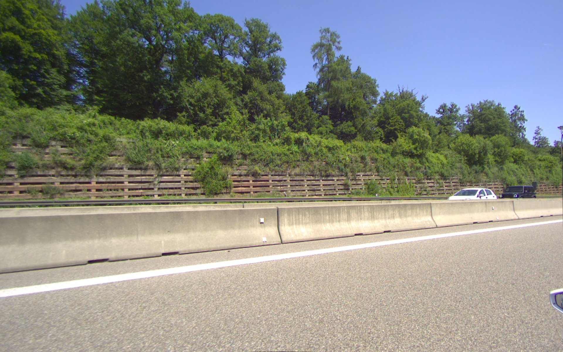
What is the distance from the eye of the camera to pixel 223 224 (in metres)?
6.20

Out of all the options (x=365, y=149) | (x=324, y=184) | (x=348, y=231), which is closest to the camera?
(x=348, y=231)

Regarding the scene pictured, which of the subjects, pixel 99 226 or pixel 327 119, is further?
pixel 327 119

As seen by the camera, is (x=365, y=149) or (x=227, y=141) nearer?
(x=227, y=141)

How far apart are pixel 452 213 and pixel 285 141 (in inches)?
1043

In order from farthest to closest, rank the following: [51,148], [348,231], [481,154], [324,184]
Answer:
[481,154] > [324,184] > [51,148] > [348,231]

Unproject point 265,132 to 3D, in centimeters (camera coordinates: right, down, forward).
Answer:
(-222, -526, 3474)

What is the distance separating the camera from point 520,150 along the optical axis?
219 feet

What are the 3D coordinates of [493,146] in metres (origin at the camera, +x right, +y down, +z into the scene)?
(44.10, -6.48, 60.78)

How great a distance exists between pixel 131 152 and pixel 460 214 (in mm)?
25383

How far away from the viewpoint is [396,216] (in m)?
9.03

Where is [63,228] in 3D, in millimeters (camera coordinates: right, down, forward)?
(-3673, 802, 4811)

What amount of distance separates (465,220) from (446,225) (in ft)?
5.48

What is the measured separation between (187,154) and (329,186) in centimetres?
1794

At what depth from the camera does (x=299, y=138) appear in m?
36.3

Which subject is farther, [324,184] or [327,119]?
[327,119]

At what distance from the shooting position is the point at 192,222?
588 cm

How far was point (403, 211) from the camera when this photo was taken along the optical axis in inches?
363

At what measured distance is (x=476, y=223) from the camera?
10.2 metres

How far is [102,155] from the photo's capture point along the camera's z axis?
2484 cm

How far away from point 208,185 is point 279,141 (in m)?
10.7

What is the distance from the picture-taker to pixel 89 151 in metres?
24.2

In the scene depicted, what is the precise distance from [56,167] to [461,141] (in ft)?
207
